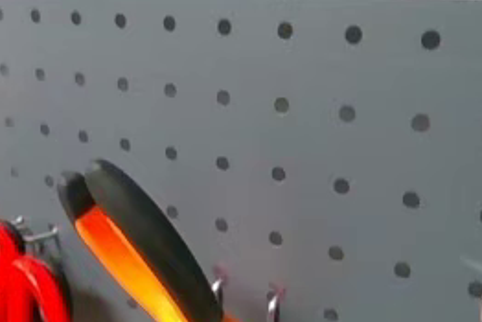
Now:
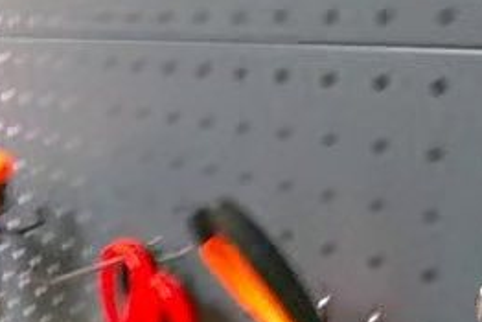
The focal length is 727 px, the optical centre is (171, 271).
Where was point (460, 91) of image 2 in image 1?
[377, 39]
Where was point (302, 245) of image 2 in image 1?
[190, 221]
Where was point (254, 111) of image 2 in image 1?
[137, 65]
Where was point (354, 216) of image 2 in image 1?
[252, 186]
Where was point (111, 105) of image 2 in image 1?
out of view
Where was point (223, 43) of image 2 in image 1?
out of view
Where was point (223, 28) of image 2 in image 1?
out of view
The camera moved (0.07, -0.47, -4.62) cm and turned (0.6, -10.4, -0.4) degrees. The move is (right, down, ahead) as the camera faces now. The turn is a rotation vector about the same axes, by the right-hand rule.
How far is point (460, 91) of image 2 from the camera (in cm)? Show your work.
Same point in image 1: (377, 39)
Lens distortion: small
Without the rotation = (377, 39) rotated by (-0.6, 10.4, 0.4) degrees = (530, 33)
Parallax in x = 530 - 460 = 70 px
Pixels from centre = 530 - 171 = 359 px
Depth = (focal length * move right - pixels from centre * move ahead) / parallax = (727 * 0.07 - 359 * (-4.62)) / 70 = (50.89 - (-1658.58)) / 70 = 1709.47 / 70 = 24.4 cm
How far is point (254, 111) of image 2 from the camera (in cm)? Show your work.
Same point in image 1: (137, 65)
Lens distortion: small
Without the rotation = (137, 65) rotated by (-0.6, 10.4, 0.4) degrees = (271, 72)
Parallax in y = 72 - 111 = -39 px
Pixels from centre = 72 - 271 = -199 px
Depth = (focal length * move down - pixels from centre * move ahead) / parallax = (727 * (-0.47) - (-199) * (-4.62)) / (-39) = (-341.69 - 919.38) / (-39) = -1261.07 / (-39) = 32.3 cm
